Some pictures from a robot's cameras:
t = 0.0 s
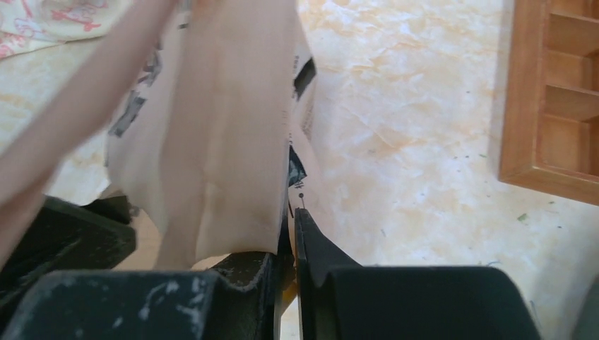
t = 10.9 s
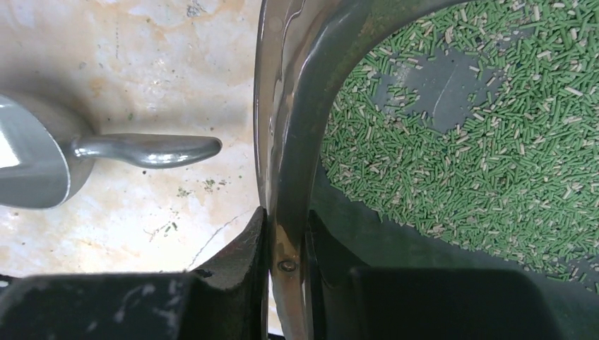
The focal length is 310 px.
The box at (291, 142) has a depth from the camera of 10cm.
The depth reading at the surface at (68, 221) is 26cm.
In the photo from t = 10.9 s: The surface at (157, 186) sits 23cm from the camera.
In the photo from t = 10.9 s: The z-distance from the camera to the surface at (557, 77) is 17cm.
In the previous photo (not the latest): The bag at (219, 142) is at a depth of 11cm.
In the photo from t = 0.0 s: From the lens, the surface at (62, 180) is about 31cm away.
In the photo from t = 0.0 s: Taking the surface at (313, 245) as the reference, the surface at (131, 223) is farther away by 4cm.
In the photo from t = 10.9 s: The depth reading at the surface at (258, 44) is 18cm.
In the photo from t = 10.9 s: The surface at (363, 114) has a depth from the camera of 19cm.
